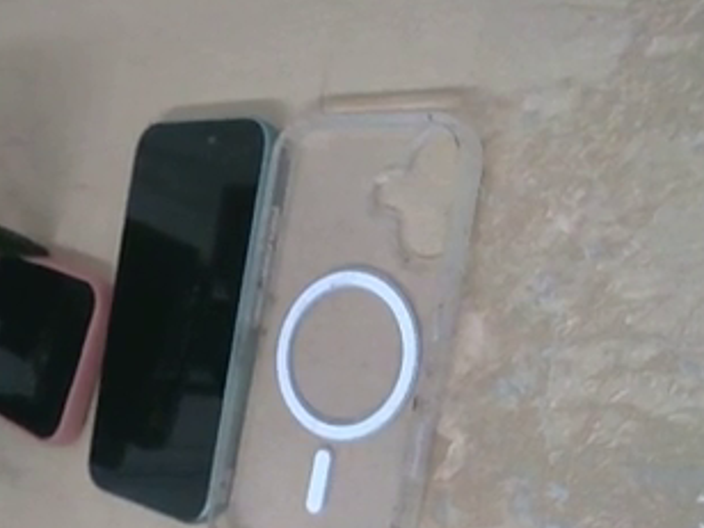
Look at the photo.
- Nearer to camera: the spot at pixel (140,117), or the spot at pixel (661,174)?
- the spot at pixel (661,174)
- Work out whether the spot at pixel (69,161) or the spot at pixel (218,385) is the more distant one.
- the spot at pixel (69,161)
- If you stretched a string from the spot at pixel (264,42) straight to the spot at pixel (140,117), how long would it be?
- about 6.7 centimeters
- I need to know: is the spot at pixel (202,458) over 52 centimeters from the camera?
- no
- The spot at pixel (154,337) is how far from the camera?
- about 33.7 centimeters
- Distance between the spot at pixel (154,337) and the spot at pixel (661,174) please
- about 18.3 centimeters
